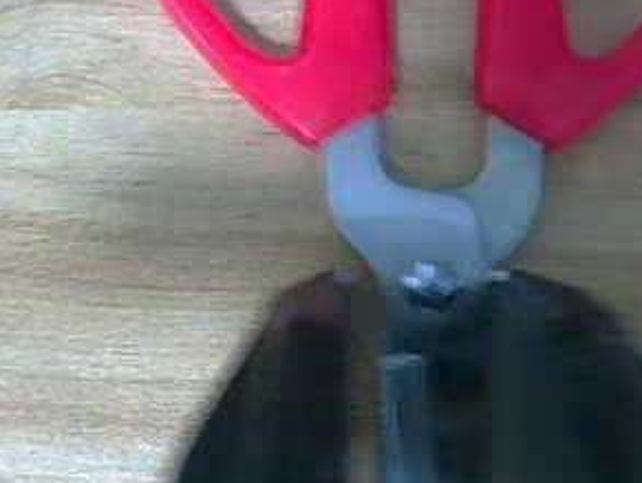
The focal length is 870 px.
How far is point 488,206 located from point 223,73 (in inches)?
1.49

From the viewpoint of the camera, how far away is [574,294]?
96 mm

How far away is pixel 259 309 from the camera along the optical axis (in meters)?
0.11

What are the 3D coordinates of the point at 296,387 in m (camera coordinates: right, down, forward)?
(-0.002, 0.013, 0.079)

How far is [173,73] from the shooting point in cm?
11.7

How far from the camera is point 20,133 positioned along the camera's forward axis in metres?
0.12

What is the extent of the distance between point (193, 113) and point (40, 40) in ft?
0.08

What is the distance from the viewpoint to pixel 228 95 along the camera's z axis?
11.7cm

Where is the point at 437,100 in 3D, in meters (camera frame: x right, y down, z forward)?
(0.015, -0.019, 0.114)

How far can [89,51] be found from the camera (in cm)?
11.8

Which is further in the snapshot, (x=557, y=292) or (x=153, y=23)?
(x=153, y=23)

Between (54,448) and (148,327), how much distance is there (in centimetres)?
1.9

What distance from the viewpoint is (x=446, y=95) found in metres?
0.11

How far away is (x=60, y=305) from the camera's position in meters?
0.11

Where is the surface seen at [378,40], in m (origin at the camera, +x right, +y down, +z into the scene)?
(0.007, -0.026, 0.111)

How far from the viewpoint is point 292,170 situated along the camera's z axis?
0.12 m

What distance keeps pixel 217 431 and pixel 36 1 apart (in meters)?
0.07

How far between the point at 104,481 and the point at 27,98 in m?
0.05
